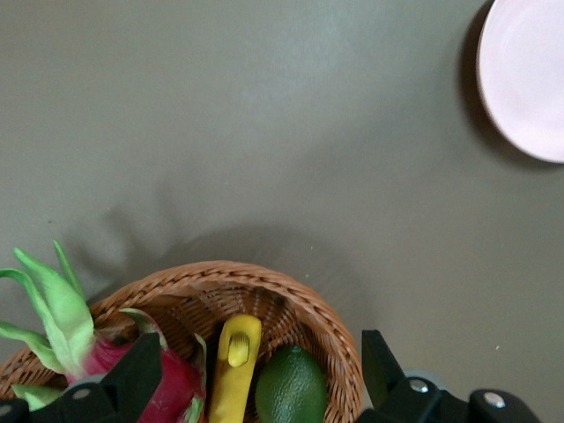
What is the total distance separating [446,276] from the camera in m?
0.362

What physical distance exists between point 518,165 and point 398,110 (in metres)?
0.143

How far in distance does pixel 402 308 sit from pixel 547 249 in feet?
0.574

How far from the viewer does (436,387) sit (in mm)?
104

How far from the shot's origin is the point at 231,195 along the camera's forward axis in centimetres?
32.8

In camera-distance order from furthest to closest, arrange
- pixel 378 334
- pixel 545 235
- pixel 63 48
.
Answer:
pixel 545 235
pixel 63 48
pixel 378 334

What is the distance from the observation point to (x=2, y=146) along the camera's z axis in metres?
0.301

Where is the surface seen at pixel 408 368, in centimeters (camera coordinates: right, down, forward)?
(13.6, 17.0, 37.0)

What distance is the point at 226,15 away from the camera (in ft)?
1.009

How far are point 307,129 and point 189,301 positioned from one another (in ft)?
0.657

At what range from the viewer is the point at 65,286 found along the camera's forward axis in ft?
0.698

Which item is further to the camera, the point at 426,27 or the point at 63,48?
the point at 426,27

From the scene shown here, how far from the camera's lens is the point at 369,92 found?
1.080 ft

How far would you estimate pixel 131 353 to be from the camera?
0.417 ft

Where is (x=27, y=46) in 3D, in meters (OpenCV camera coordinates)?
(-0.223, -0.145, 0.294)

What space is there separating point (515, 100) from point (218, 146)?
29.7cm

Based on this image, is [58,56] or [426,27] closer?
[58,56]
